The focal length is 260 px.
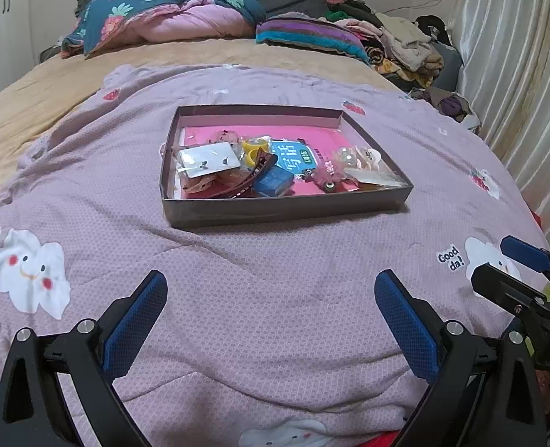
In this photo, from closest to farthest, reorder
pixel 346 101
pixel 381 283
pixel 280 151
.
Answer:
1. pixel 381 283
2. pixel 280 151
3. pixel 346 101

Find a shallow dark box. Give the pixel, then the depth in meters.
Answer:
[287, 211], 0.263 meters

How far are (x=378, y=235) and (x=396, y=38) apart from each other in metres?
1.862

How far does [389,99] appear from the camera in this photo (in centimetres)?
65.3

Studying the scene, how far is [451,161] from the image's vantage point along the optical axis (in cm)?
45.0

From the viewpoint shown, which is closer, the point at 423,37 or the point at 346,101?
the point at 346,101

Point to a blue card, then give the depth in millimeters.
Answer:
(294,156), 361 millimeters

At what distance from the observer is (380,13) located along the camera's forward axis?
1558 mm

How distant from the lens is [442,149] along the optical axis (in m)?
0.474

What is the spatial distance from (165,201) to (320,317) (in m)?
0.173

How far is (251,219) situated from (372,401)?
221mm

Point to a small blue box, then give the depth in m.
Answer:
(272, 182), 0.276 m

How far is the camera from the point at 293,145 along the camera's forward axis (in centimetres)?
37.8

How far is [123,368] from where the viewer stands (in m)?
0.064

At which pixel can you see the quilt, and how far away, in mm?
(270,270), 236 mm

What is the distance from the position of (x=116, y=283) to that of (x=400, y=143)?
52.1 cm

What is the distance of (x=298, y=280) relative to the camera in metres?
0.233

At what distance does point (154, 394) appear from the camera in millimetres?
145

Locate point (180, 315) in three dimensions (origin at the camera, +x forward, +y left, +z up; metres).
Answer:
(0.190, 0.077, -0.077)

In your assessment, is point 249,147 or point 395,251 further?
point 249,147

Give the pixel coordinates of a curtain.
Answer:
(528, 76)

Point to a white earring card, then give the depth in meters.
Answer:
(208, 158), 0.274 meters

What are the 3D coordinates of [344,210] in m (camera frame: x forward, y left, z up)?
(0.288, -0.080, 0.015)
